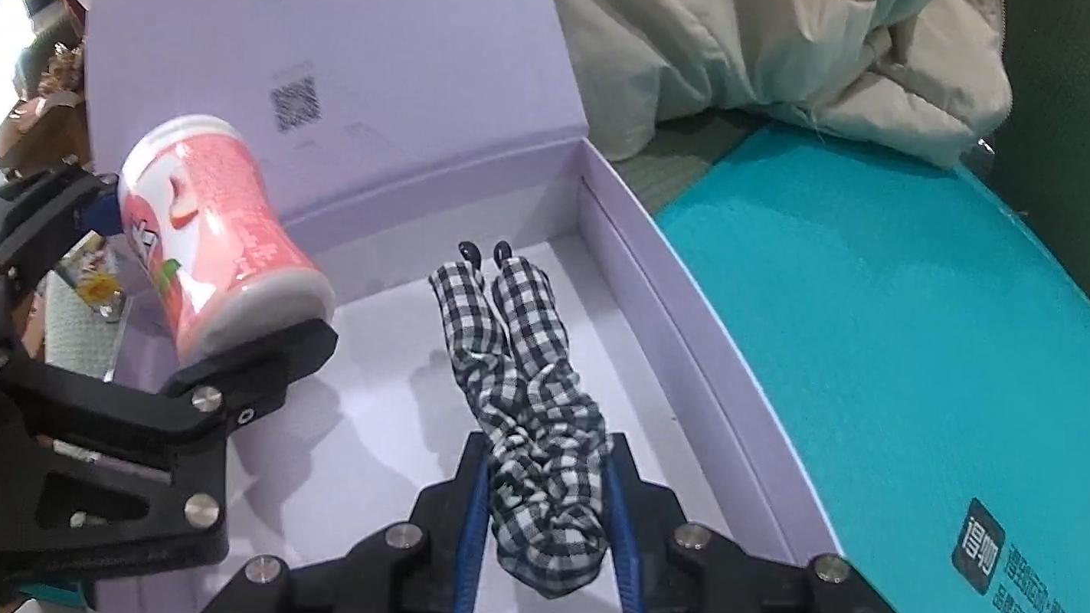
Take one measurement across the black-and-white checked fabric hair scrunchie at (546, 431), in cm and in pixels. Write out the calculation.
Physical size: about 2.7 cm
Opposite edges: (485, 434), (597, 406)
Apparent size = sqrt((597 - 485)^2 + (434 - 406)^2) = 115 px
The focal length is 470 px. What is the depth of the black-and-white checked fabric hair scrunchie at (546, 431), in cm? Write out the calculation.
Depth = focal length * physical size / apparent size = 470 * 2.7 / 115 = 11.0 cm
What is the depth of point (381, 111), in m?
0.16
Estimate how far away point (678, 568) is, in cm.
7.0
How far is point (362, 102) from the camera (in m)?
0.16
